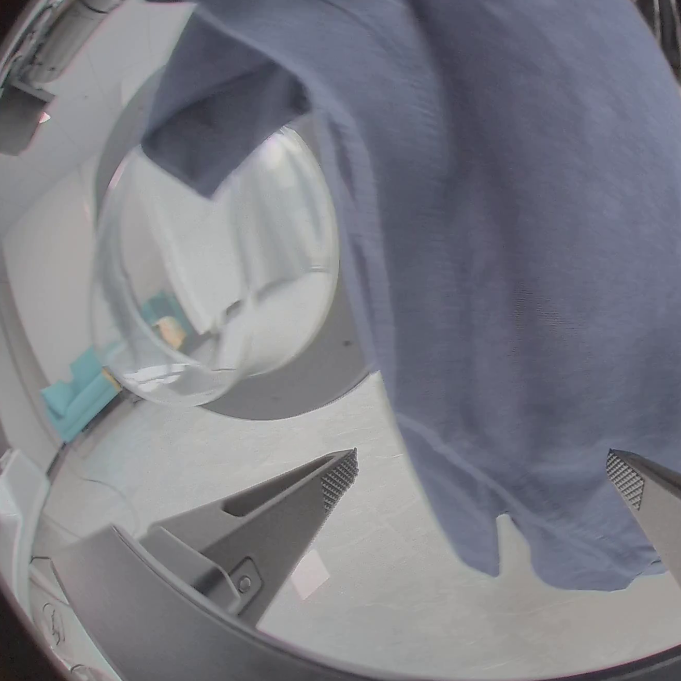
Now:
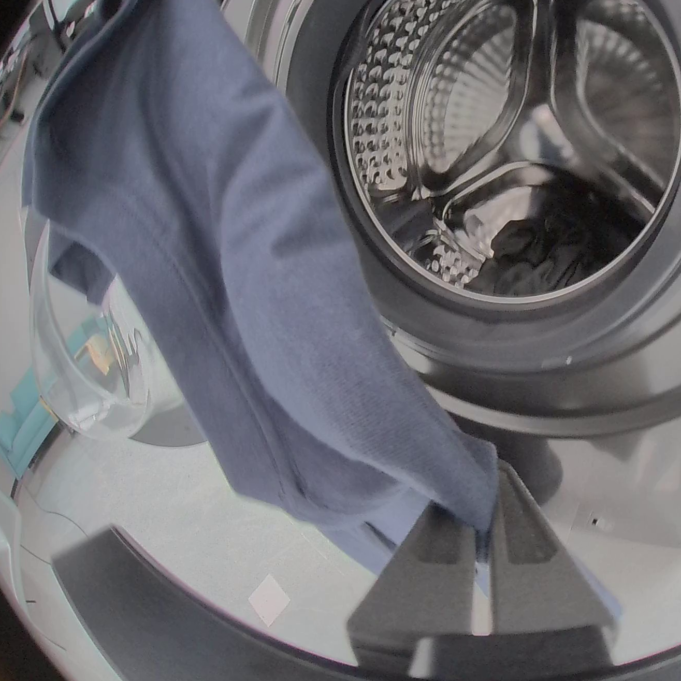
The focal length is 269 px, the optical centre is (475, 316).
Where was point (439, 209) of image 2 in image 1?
hidden
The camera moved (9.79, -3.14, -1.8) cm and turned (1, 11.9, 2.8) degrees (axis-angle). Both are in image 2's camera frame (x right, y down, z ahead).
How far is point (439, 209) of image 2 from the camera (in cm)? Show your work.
Same point in image 1: hidden, so can't triangulate
Estimated depth ~ 49.3 cm
